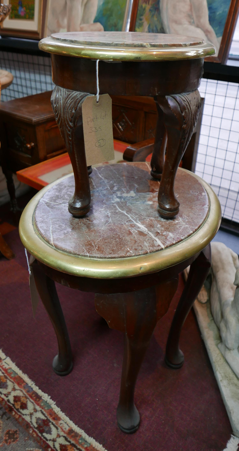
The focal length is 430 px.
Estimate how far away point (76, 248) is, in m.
0.82
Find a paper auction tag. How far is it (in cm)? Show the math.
Location: (97, 129)
Opposite edges: (95, 95), (99, 162)
Span in pixels = √((99 − 95)² + (162 − 95)²) = 67 px
Real span ≈ 13.4 cm
Distance = focal length × real span ÷ span in pixels = 430 × 13.4 ÷ 67 = 86.0 cm
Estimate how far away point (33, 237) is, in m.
0.86
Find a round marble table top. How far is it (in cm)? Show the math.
Location: (126, 45)
Opposite edges: (40, 42), (213, 49)
Span in pixels = √((213 − 40)² + (49 − 42)²) = 173 px
Real span ≈ 29.3 cm
Distance = focal length × real span ÷ span in pixels = 430 × 29.3 ÷ 173 = 72.8 cm
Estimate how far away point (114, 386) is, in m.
1.17
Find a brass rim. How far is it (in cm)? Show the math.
Location: (117, 263)
Opposite edges: (28, 250), (211, 240)
Span in pixels = √((211 − 28)² + (250 − 240)²) = 183 px
Real span ≈ 35.0 cm
Distance = focal length × real span ÷ span in pixels = 430 × 35.0 ÷ 183 = 82.2 cm
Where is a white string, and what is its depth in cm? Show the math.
Location: (97, 80)
Opposite edges: (97, 59), (97, 103)
Span in pixels = 103 − 59 = 44 px
Real span ≈ 7.7 cm
Distance = focal length × real span ÷ span in pixels = 430 × 7.7 ÷ 44 = 75.2 cm
